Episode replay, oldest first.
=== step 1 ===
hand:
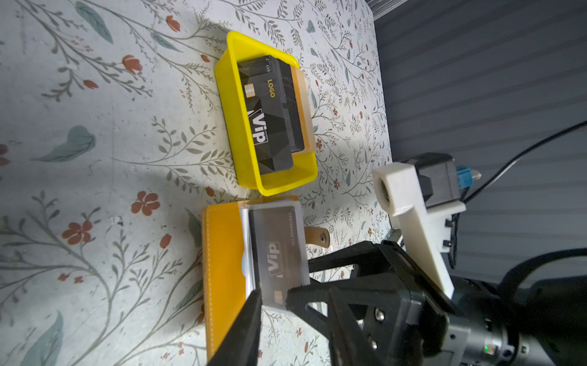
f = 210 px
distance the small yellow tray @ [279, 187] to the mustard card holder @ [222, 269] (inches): 3
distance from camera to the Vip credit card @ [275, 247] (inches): 7
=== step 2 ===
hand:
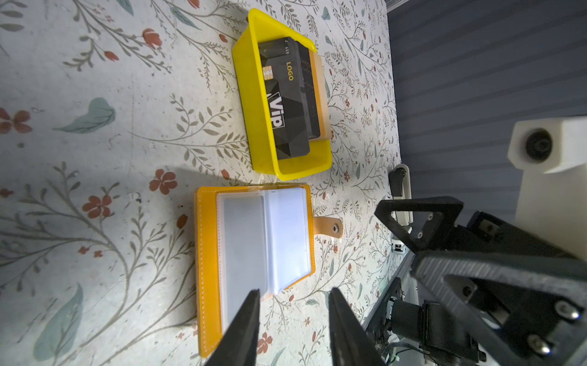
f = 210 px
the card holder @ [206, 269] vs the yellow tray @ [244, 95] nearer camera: card holder
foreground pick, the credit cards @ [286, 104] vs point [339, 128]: credit cards @ [286, 104]
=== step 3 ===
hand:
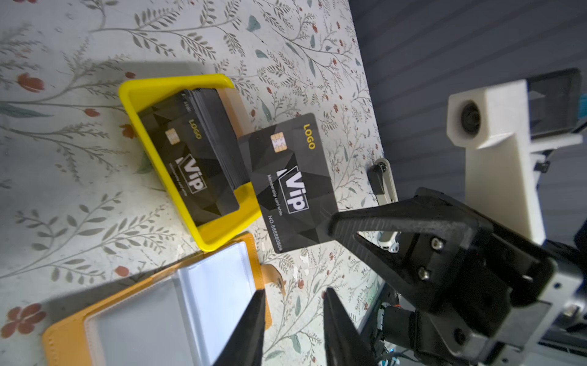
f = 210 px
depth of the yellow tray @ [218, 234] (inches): 7
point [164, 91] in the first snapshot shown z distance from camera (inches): 6
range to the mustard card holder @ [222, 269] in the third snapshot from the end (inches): 5
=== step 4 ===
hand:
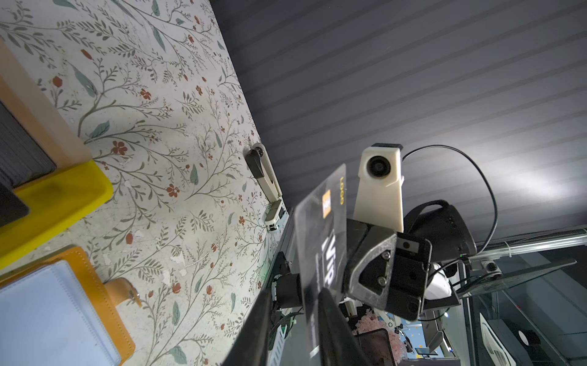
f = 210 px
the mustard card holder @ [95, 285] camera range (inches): 7
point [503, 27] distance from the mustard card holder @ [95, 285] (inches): 33
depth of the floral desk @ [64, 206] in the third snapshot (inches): 6
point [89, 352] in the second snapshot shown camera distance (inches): 4
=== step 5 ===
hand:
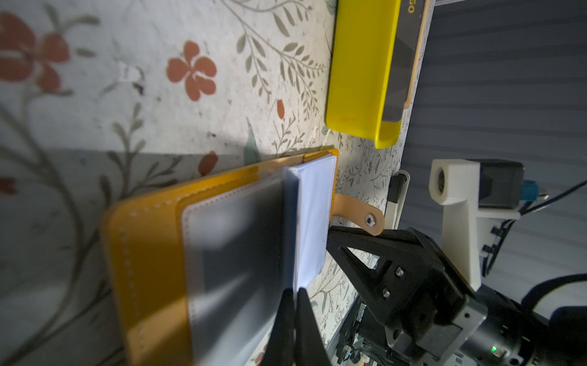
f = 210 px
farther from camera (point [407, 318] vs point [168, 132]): point [407, 318]
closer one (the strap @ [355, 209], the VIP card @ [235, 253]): VIP card
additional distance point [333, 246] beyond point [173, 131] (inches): 5
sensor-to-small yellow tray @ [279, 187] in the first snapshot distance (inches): 8
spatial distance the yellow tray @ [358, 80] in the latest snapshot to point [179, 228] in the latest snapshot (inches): 5
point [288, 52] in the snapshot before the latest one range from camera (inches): 23
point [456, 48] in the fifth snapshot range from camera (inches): 23
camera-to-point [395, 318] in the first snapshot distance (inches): 5
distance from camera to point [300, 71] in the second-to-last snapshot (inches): 23
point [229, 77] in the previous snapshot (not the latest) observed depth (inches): 21
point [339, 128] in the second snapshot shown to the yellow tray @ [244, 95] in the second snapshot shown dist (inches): 8
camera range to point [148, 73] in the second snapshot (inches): 6
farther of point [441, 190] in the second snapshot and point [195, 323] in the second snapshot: point [441, 190] in the second snapshot
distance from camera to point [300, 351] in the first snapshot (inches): 10
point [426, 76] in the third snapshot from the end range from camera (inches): 21
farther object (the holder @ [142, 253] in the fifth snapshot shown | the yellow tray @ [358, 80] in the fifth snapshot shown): yellow tray
